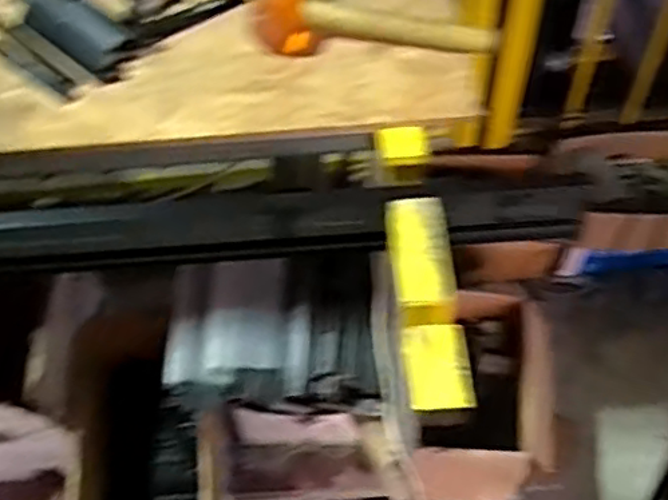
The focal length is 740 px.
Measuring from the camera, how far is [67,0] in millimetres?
947

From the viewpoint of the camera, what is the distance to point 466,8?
1.458 metres

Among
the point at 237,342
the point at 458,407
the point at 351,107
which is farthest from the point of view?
the point at 237,342

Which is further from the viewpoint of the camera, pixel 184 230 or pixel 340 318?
pixel 340 318

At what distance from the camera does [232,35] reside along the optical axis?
898mm

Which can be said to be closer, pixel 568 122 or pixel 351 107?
pixel 351 107

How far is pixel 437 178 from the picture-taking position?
1.531 metres

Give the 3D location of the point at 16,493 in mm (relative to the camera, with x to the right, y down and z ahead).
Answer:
(-599, 461, 1431)

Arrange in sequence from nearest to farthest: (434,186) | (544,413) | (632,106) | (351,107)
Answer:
(351,107) < (544,413) < (434,186) < (632,106)

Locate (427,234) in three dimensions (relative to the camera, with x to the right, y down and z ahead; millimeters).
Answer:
(94, -16, 745)

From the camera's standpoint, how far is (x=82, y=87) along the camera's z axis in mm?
888

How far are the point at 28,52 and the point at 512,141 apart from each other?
3.754 feet

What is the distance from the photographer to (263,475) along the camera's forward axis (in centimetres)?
138.8

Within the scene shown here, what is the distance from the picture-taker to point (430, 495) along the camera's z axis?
4.376 feet

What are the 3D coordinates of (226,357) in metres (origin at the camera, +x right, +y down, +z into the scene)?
(-0.164, 0.165, 1.149)

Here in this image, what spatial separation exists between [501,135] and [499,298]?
0.419 metres

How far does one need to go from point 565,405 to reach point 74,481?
1042 mm

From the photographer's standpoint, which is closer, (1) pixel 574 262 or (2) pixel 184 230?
(2) pixel 184 230

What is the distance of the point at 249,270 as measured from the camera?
1.172 meters

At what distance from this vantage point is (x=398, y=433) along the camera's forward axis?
3.785 ft

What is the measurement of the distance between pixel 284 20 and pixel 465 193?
782mm

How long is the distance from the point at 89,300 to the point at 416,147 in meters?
0.723

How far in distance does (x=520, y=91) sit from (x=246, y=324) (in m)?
0.849
